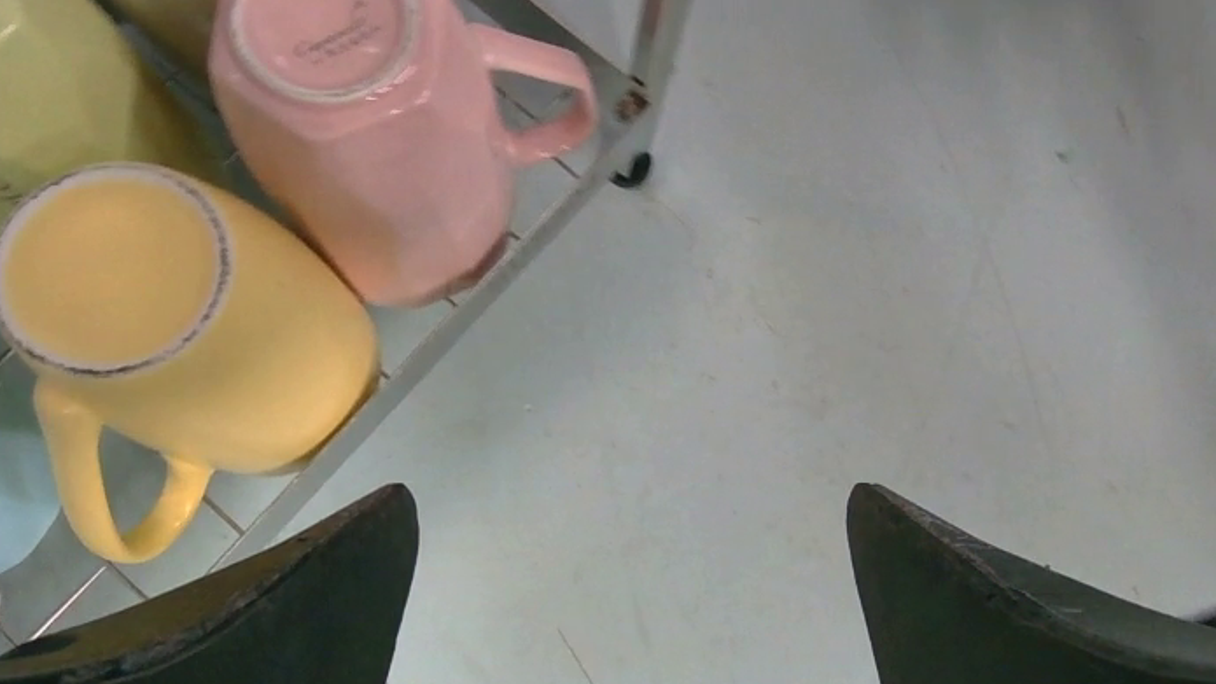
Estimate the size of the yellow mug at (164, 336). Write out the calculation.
True size ≈ 9.5 cm
Opposite edges: (60, 178), (253, 471)
Apparent size = √((253 − 60)² + (471 − 178)²) = 351 px
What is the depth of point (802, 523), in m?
0.353
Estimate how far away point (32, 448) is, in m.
0.247
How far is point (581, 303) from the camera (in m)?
0.357
